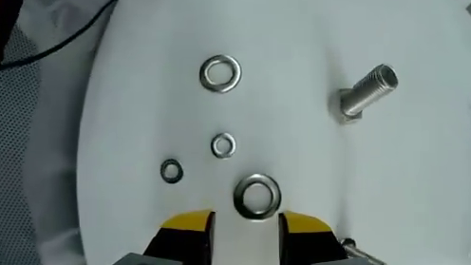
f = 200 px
gripper aperture needed for the small washer at (209,85)? No need to be exact.
Answer: 34 mm
Teleop here, how wide is the smaller washer at (222,139) so I can set the jaws? No need to be exact.
Answer: 19 mm
please estimate depth for the small washer at (209,85)
No need to be exact.
Answer: 162 mm
